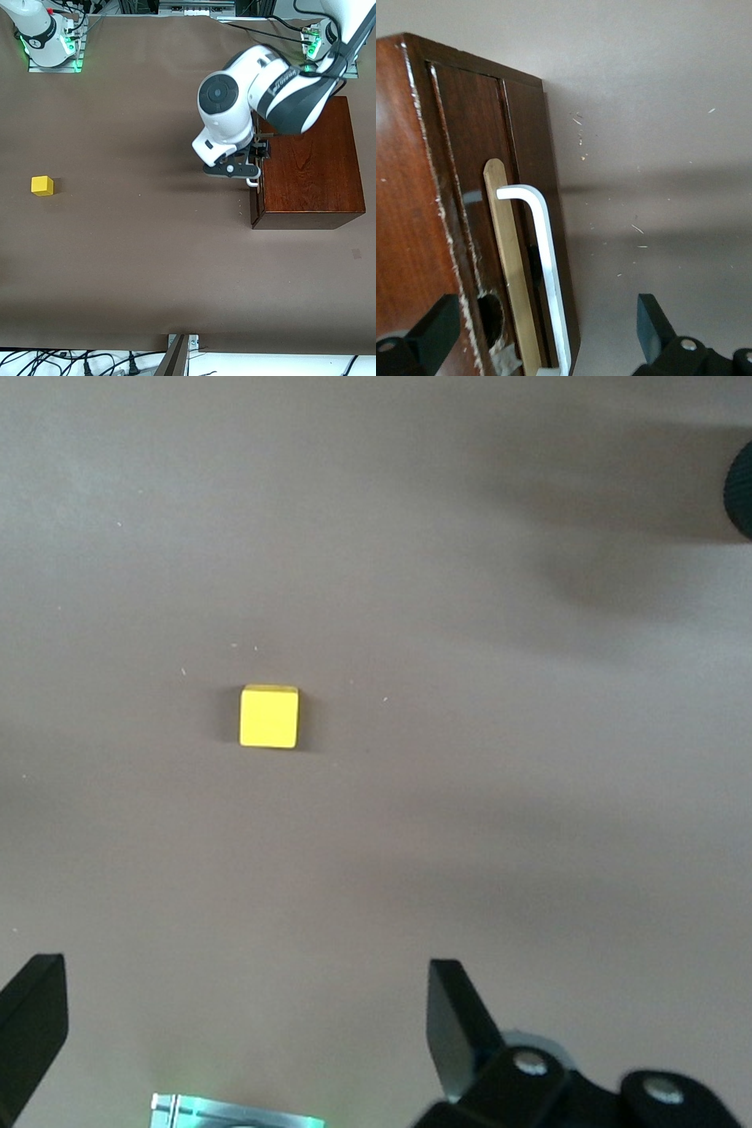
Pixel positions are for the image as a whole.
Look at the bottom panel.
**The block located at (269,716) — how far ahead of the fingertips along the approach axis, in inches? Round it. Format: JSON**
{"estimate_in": 15}

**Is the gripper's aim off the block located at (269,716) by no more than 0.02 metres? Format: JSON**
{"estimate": false}

